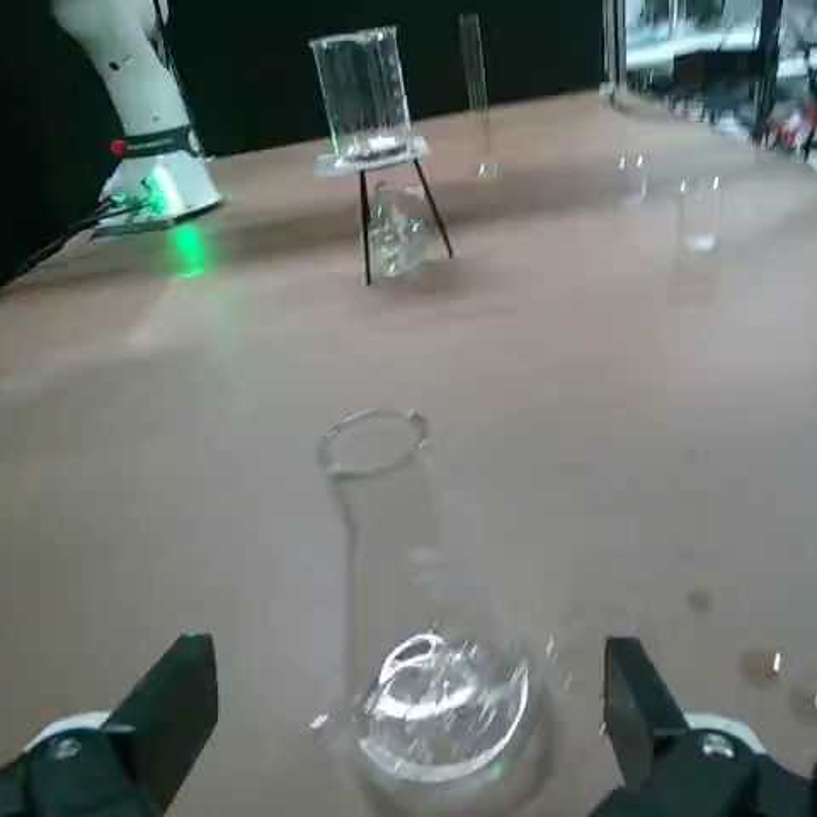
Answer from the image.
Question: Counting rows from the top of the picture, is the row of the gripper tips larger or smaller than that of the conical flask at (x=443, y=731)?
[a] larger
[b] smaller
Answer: b

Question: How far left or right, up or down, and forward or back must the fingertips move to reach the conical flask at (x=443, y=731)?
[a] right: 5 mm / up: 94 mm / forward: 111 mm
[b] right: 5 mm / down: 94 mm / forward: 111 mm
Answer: b

